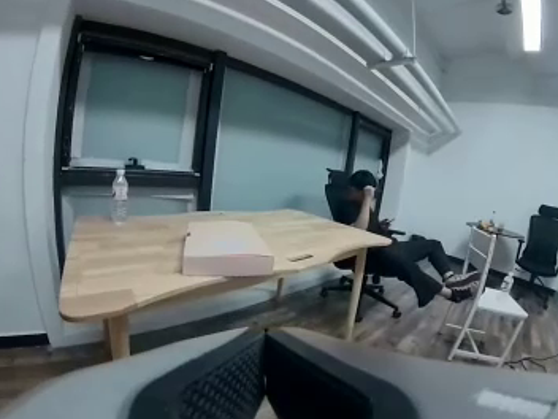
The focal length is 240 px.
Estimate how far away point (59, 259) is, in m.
1.142
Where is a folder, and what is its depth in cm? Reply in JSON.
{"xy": [225, 251], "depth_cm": 62.8}
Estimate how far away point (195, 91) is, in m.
1.517
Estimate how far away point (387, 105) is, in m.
2.446
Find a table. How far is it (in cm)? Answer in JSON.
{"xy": [124, 278], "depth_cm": 52.8}
